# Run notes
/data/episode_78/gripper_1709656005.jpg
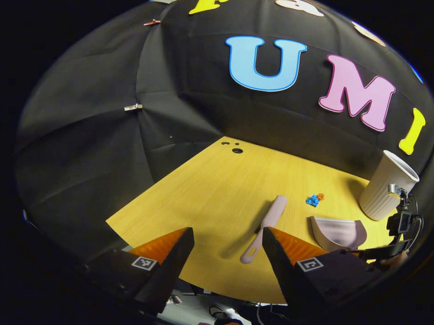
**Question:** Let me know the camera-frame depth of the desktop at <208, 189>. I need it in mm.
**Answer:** 462

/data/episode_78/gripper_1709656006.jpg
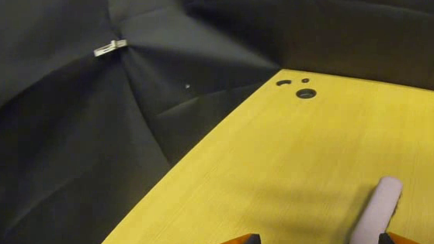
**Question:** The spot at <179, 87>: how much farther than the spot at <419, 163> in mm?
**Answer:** 417

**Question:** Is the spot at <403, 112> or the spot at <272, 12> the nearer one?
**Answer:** spot at <403, 112>

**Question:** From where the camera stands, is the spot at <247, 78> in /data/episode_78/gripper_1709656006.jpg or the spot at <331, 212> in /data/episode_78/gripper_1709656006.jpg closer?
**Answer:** spot at <331, 212> in /data/episode_78/gripper_1709656006.jpg

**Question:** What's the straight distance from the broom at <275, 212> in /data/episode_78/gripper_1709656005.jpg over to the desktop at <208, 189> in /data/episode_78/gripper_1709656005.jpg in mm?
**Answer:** 225

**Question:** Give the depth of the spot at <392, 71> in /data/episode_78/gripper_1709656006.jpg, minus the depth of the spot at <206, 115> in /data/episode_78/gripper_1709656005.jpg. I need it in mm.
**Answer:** -226

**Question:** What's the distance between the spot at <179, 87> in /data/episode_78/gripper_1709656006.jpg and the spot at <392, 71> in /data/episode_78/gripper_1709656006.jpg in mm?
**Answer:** 595

